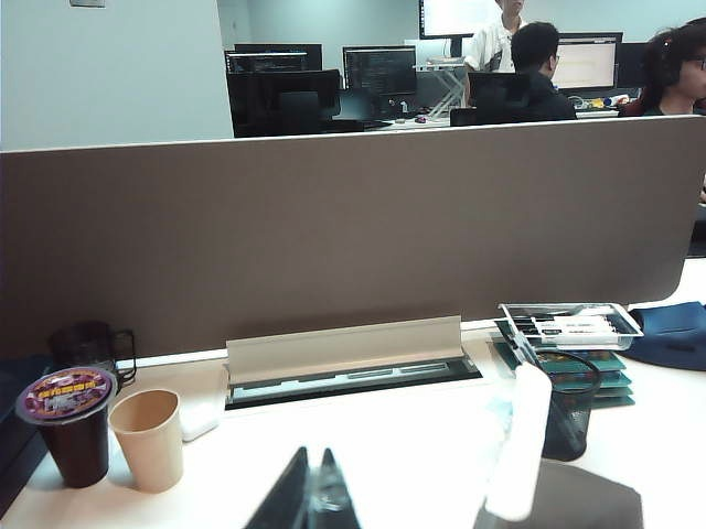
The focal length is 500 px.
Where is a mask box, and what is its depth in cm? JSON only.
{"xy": [517, 442], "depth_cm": 26.9}
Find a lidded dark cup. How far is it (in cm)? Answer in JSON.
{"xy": [72, 423], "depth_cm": 51.2}
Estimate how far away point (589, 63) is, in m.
3.858
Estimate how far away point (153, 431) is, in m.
0.519
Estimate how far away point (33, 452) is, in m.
0.591
